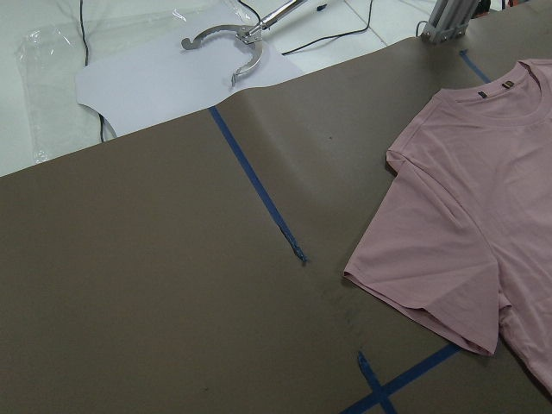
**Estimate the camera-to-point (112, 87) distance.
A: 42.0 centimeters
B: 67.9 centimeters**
B: 67.9 centimeters

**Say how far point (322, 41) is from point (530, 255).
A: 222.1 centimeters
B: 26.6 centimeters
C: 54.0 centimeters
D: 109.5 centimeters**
C: 54.0 centimeters

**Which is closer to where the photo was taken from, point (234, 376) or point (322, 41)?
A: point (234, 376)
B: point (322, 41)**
A: point (234, 376)

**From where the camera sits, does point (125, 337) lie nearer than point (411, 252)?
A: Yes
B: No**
A: Yes

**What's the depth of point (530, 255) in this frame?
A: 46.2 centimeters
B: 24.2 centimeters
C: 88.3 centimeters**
A: 46.2 centimeters

